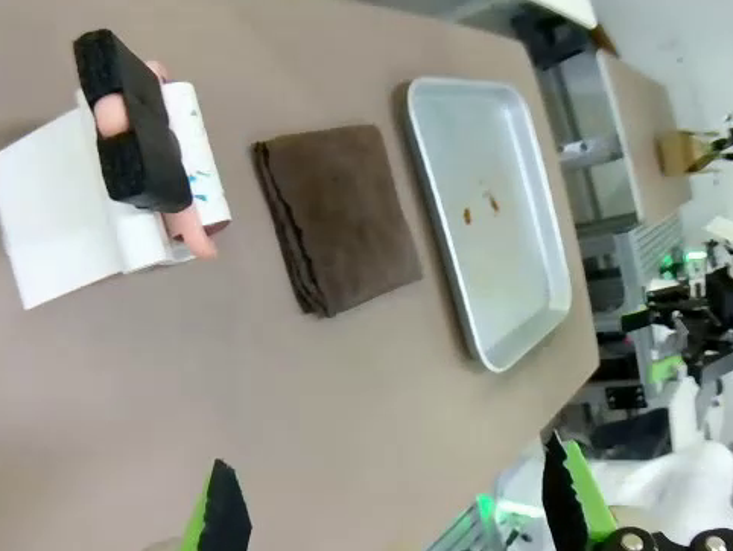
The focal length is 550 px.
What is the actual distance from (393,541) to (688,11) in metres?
3.93

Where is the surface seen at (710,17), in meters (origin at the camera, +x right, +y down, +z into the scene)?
(2.282, -1.803, 2.921)

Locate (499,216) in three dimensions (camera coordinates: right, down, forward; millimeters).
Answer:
(182, -82, 737)

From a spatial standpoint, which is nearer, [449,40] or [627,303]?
[449,40]

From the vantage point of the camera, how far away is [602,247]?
187.4 cm

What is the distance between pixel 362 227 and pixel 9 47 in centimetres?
34.8

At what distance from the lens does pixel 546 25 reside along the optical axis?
11.099 ft

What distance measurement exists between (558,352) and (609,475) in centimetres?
22.4

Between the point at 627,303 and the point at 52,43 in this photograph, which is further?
the point at 627,303

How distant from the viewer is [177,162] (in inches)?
11.19

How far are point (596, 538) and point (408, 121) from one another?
0.55m

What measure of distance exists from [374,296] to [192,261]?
0.623 ft

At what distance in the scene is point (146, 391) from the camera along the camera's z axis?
35.6cm

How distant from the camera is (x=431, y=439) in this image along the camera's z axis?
1.855 ft

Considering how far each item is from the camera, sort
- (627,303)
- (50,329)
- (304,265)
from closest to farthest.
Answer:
(50,329), (304,265), (627,303)

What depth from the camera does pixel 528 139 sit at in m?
0.81

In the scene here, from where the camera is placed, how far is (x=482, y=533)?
83.6 centimetres

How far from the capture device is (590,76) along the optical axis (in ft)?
11.46

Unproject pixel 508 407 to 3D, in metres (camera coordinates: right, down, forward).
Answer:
(0.187, 0.171, 0.691)

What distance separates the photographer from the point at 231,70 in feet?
1.48

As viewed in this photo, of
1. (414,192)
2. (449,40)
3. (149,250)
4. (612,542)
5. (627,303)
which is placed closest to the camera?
(612,542)

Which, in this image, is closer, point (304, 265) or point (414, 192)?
point (304, 265)

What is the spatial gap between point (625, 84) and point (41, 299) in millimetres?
2158
